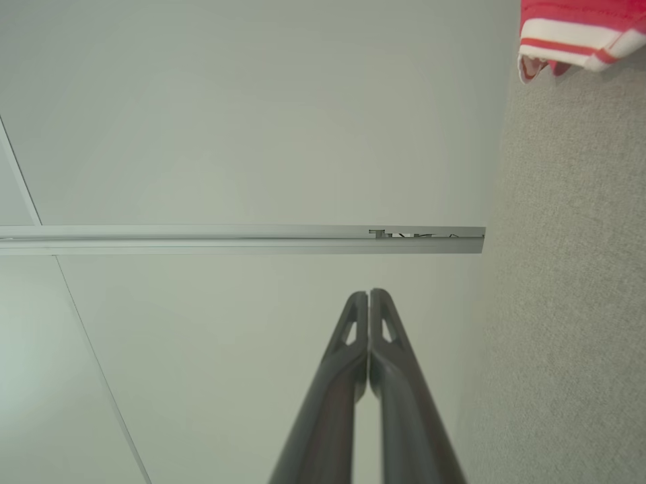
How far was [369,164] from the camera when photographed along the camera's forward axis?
0.700 meters

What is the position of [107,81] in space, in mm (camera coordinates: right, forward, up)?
(-432, 730, 321)

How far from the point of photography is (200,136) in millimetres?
739

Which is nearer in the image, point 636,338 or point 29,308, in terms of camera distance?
point 636,338

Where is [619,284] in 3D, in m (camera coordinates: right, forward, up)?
(0.158, 0.157, -0.022)

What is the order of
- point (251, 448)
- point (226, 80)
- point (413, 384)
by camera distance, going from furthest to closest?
point (251, 448) → point (226, 80) → point (413, 384)

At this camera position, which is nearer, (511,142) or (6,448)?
(511,142)

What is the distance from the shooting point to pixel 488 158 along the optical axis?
652 mm

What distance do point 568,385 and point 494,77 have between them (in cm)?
59.8

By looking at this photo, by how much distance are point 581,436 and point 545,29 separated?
0.765ft

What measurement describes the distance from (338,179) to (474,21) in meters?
0.378

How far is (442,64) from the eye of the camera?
2.011 feet

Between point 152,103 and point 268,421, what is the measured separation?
0.888 m

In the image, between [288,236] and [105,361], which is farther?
[105,361]

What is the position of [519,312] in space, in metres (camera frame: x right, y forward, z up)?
(0.172, 0.269, -0.062)

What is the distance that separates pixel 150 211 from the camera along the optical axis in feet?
2.678

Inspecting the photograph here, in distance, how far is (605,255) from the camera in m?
0.169

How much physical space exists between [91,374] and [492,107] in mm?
1271

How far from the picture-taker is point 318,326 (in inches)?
33.76

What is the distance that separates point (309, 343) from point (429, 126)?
0.602 metres

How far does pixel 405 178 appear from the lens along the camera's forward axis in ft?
2.288

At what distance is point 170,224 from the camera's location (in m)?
0.820

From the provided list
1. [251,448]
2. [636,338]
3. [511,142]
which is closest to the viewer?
[636,338]
